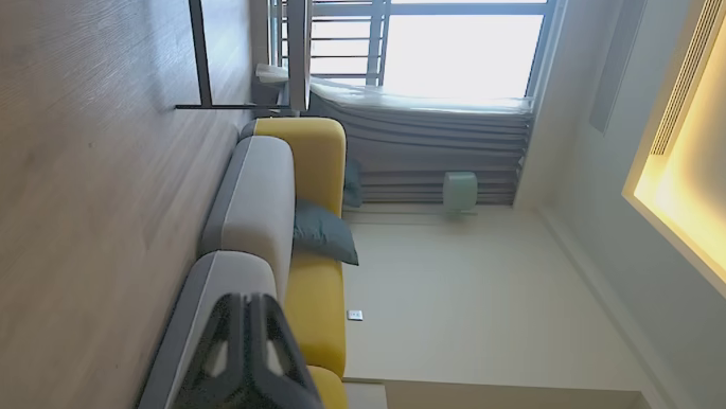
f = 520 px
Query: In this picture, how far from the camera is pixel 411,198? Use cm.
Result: 422.9cm.
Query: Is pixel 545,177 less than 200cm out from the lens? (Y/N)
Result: N.
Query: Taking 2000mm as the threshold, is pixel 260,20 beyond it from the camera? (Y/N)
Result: Y.
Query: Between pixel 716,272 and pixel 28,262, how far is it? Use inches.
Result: 112.7in.
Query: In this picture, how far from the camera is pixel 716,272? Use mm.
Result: 2659mm.
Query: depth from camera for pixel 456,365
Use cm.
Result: 285.6cm.
